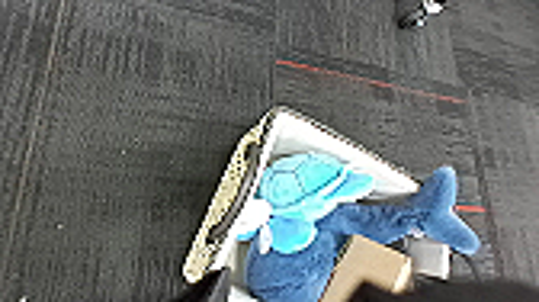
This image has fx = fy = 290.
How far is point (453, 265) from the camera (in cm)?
71.7
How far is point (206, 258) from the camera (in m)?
0.406
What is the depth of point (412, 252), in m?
0.533
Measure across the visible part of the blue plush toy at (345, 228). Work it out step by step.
Physical size ≈ 33.1 cm
Edges: (264, 228), (466, 228)
Size in pixels = 466 − 264 = 202 px
